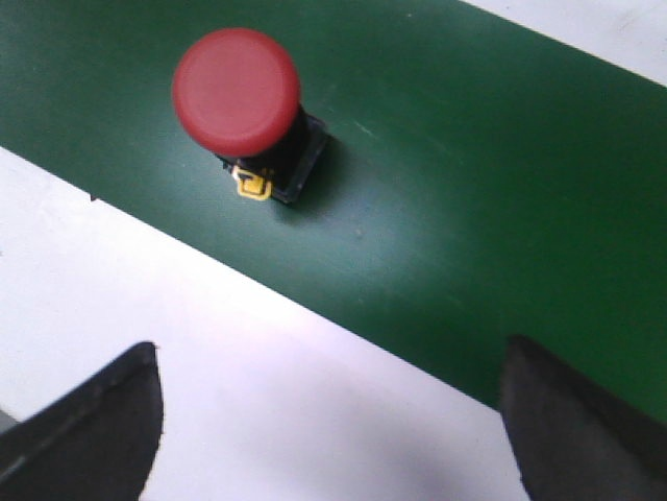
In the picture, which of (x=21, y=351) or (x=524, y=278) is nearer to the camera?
(x=524, y=278)

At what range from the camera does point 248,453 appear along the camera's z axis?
0.28 meters

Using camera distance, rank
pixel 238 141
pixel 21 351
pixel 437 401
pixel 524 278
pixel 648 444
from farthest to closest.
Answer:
pixel 21 351 > pixel 437 401 > pixel 524 278 > pixel 238 141 > pixel 648 444

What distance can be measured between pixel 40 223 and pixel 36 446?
26.7 cm

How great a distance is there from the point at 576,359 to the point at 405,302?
70 millimetres

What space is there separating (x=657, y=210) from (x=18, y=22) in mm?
297

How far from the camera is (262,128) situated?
0.431 feet

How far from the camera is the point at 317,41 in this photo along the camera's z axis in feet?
0.75

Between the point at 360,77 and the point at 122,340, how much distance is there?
0.20 m

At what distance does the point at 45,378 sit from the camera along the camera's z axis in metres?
0.29

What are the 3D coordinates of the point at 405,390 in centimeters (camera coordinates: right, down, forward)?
(4.1, 8.2, 27.7)

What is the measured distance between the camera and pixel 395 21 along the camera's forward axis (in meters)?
0.23

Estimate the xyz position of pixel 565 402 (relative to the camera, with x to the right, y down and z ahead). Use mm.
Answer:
(41, 28, 90)

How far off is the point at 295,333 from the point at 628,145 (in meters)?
0.18

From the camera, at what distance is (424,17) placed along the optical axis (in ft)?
0.73

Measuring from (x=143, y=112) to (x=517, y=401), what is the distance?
0.20 meters

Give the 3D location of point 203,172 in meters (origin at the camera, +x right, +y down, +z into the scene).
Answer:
(-0.056, -0.029, 0.228)

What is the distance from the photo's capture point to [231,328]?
288 mm

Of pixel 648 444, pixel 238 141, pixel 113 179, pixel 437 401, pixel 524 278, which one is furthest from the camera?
pixel 437 401

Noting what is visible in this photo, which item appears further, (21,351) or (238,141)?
(21,351)

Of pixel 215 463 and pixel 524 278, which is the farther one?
pixel 215 463

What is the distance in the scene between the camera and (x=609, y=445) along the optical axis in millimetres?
77

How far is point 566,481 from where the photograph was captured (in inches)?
3.56
